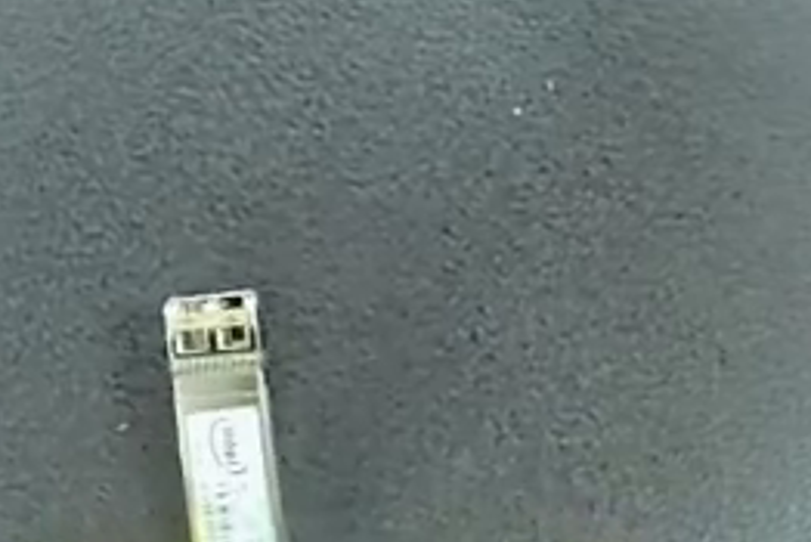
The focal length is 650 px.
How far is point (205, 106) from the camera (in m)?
0.10
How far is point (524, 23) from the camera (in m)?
0.10
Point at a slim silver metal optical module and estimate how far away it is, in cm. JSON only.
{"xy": [215, 348], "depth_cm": 9.4}
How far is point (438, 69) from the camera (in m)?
0.10
